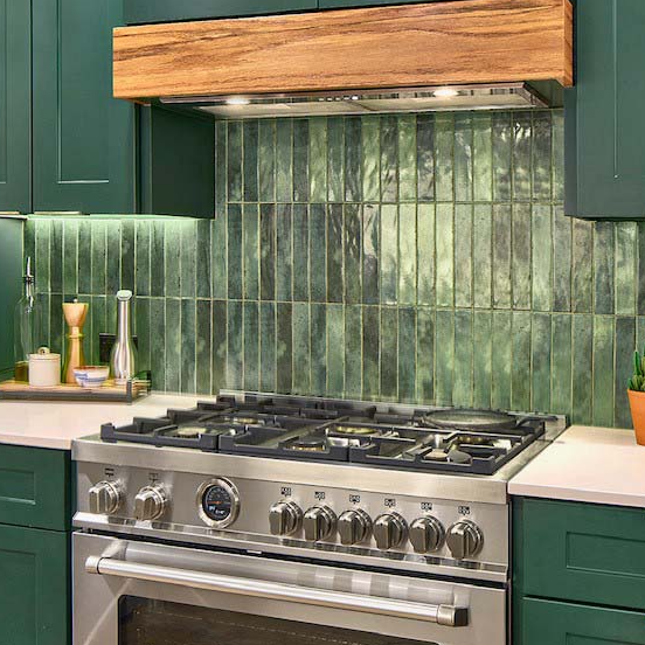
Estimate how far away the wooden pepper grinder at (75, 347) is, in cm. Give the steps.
Endpoints: (75, 300), (75, 383)
Real size ~ 25.1 cm
Apparent size = 383 - 300 = 83 px
Focal length ~ 1020 px
Depth = focal length * real size / apparent size = 1020 * 25.1 / 83 = 308.5 cm
